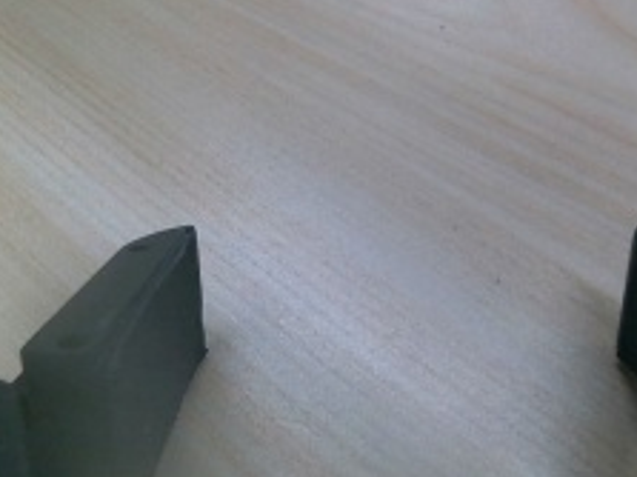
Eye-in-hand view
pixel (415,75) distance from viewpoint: 13.5 centimetres
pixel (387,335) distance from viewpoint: 10.6 centimetres
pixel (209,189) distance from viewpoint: 12.3 centimetres
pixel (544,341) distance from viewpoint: 10.4 centimetres
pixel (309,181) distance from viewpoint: 12.3 centimetres
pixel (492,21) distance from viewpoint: 14.1 centimetres
